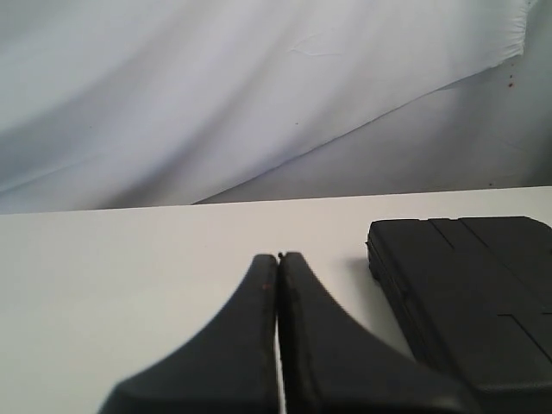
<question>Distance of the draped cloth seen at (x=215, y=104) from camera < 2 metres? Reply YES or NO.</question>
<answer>YES</answer>
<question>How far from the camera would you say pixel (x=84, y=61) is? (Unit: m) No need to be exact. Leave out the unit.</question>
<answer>0.79</answer>
